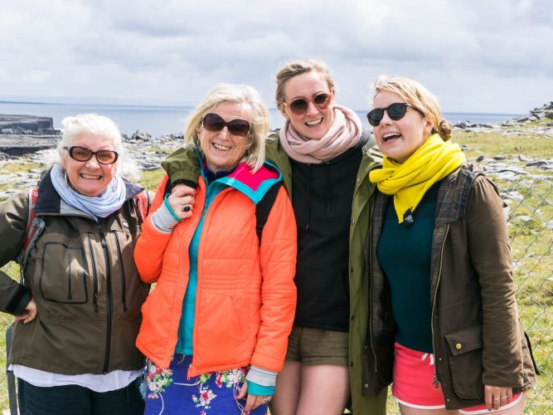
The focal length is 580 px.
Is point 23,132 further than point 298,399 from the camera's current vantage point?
Yes

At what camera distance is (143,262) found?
367 centimetres

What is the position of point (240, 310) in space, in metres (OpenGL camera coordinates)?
(-0.21, -0.62, -3.51)

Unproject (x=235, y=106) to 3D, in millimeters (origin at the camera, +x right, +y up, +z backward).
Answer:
(-262, 638, -3693)

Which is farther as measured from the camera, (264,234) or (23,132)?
(23,132)

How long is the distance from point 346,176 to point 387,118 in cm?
55

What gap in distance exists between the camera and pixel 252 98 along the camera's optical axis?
3764mm

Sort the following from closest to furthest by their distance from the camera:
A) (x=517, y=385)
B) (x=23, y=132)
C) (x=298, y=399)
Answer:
(x=517, y=385), (x=298, y=399), (x=23, y=132)

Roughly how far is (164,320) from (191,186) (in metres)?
0.84

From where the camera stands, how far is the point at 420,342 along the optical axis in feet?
11.6

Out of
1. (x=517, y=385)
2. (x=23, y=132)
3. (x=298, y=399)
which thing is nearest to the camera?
(x=517, y=385)

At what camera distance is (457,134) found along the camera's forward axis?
39617 millimetres

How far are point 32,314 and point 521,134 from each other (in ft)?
133

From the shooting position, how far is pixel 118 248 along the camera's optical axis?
12.3 feet

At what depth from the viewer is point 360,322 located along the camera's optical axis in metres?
3.70

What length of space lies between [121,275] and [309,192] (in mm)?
1328

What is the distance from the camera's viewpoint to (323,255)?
149 inches

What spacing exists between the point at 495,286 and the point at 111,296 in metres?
2.31

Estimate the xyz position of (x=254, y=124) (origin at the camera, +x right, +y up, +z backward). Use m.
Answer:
(-0.14, 0.53, -3.75)

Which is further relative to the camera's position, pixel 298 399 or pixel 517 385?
pixel 298 399

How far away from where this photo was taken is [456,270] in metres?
3.27

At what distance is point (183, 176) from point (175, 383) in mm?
1277

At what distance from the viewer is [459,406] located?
335 centimetres
